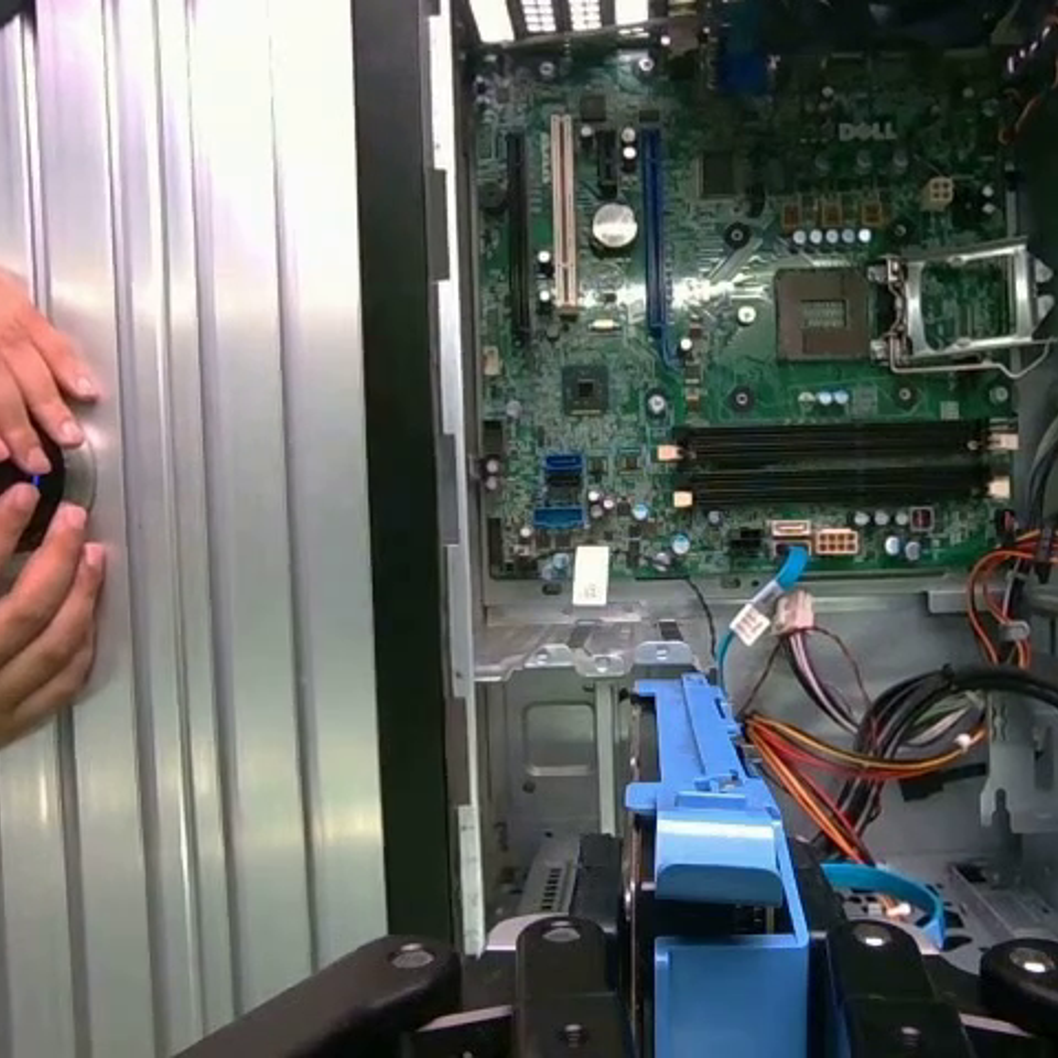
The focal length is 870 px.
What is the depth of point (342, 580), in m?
0.418
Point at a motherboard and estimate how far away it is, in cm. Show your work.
Position in the image: (699, 413)
Endpoints: (738, 72), (747, 570)
Apparent span = √((747 − 738)² + (570 − 72)²) = 498 px
True span ≈ 22.5 cm
Depth = focal length × true span / apparent span = 870 × 22.5 / 498 = 39.3 cm
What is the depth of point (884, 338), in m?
0.396
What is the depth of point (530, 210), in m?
0.393
